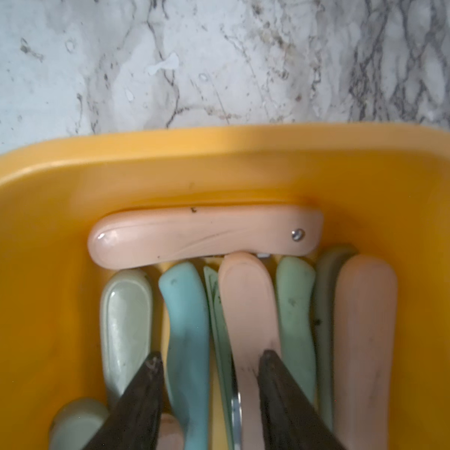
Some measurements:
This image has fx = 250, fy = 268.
Where does the blue fruit knife seen at (187, 331) sit laterally compared with the fingertips? Reply in plain English.
The lateral offset of the blue fruit knife seen at (187, 331) from the gripper fingertips is 8 mm left.
How far forward along the gripper's pointing direction does the blue fruit knife seen at (187, 331) sit relative to the gripper's fingertips? Reply in plain English.
Along where the gripper points, the separation between its tips and the blue fruit knife seen at (187, 331) is 14 mm.
Compute the up-down displacement of the blue fruit knife seen at (187, 331) from the gripper's pointing axis in the gripper frame. Reply in plain English.
In the eye-in-hand camera, the up/down gap between the gripper's aim and the blue fruit knife seen at (187, 331) is 3 mm up.
